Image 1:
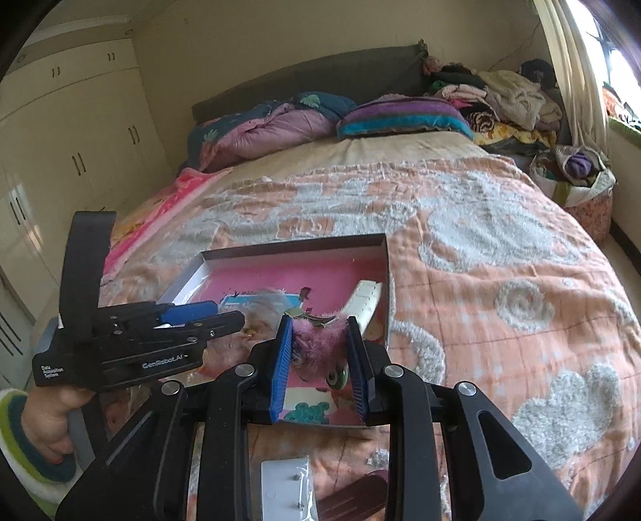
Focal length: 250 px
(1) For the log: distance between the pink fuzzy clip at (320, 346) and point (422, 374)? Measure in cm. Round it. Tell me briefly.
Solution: Roughly 12 cm.
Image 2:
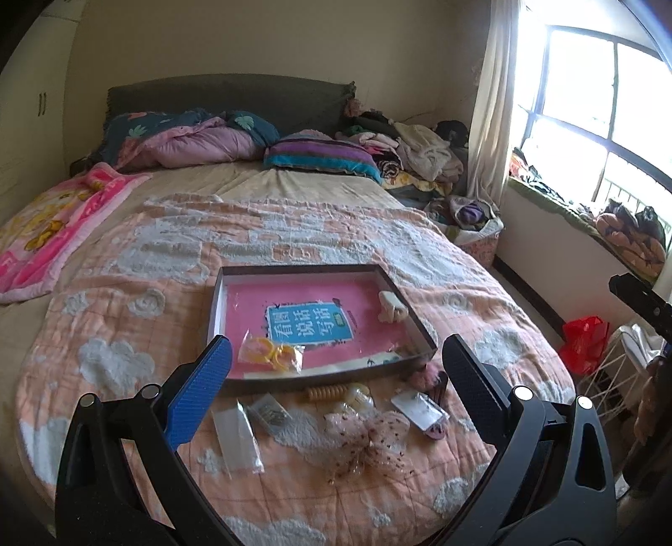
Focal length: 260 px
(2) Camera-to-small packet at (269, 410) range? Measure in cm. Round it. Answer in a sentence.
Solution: The depth is 24 cm.
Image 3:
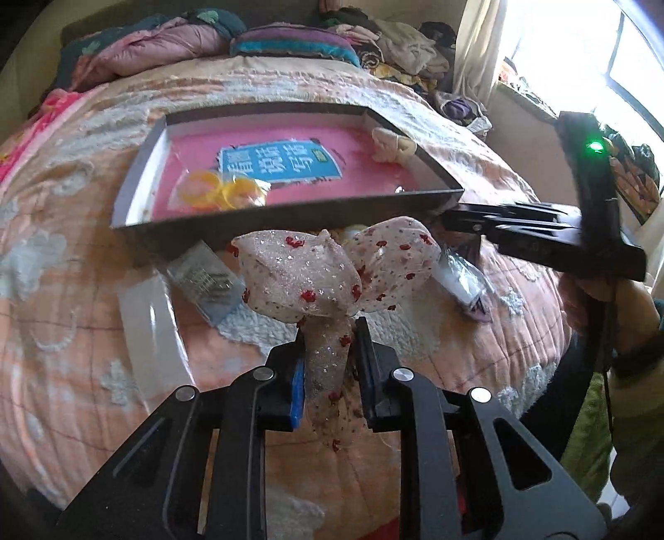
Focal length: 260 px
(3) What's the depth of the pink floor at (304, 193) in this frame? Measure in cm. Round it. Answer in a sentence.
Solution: I'd estimate 23 cm.
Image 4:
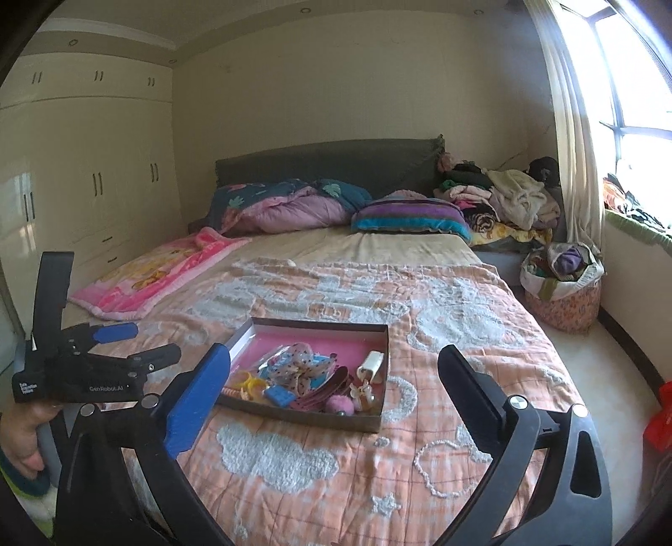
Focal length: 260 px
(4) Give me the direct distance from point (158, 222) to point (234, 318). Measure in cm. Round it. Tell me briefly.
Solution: Approximately 254 cm.
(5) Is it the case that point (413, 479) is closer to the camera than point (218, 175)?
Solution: Yes.
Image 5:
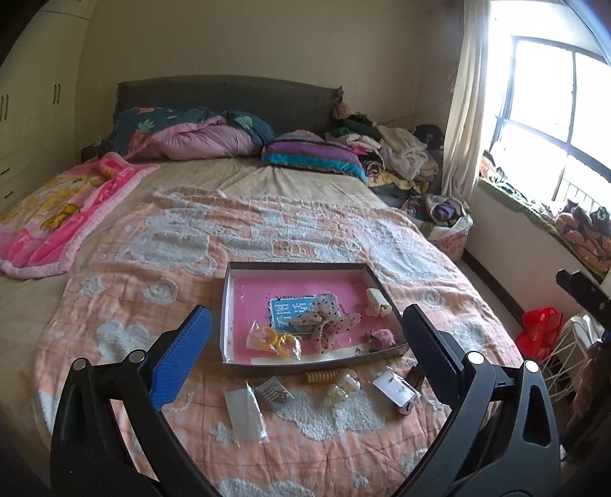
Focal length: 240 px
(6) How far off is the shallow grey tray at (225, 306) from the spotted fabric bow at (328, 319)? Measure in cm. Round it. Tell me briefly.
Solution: Somewhere around 17 cm.
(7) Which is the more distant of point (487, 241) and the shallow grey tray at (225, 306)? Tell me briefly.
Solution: point (487, 241)
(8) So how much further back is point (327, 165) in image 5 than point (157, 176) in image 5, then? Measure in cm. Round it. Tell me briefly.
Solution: By about 36 cm.
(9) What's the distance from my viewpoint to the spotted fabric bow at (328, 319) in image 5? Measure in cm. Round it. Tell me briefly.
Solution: Around 38 cm.
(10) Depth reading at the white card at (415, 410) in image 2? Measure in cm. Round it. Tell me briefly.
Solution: Roughly 28 cm from the viewpoint.
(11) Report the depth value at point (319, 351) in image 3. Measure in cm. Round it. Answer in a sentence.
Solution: It's roughly 10 cm from the lens.
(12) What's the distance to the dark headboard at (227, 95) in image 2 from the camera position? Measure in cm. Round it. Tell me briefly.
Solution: 156 cm, roughly.
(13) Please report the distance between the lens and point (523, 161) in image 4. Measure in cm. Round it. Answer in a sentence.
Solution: I'd estimate 168 cm.
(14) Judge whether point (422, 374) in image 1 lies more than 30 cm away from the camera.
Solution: No.
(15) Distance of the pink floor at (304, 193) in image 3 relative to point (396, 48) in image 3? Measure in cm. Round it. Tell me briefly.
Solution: Straight line: 172 cm.
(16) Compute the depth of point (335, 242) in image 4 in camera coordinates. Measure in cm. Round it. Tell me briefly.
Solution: Looks like 122 cm.
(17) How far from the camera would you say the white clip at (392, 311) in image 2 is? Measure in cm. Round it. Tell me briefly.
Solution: Looks like 38 cm.
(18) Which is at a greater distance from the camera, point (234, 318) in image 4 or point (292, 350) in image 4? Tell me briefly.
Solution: Point (234, 318) in image 4, by depth.
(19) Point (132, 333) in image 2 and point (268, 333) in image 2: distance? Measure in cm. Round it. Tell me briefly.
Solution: Roughly 22 cm.
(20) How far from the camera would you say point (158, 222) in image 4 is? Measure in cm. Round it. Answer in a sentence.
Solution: That's 236 cm.
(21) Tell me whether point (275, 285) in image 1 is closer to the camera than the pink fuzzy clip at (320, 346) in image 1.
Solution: No.
